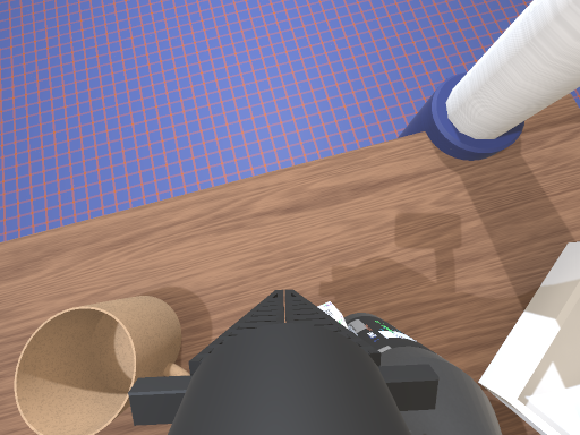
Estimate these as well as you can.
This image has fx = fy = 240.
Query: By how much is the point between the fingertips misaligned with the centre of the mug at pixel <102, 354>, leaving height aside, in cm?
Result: 14.7 centimetres
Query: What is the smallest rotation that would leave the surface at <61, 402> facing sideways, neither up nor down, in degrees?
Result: 0 deg
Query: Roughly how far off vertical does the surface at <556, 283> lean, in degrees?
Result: 0 deg
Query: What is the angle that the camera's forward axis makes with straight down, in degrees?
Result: 11 deg
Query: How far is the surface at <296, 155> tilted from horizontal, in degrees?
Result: 0 deg
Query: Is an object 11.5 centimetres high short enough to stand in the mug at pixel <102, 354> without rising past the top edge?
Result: nope
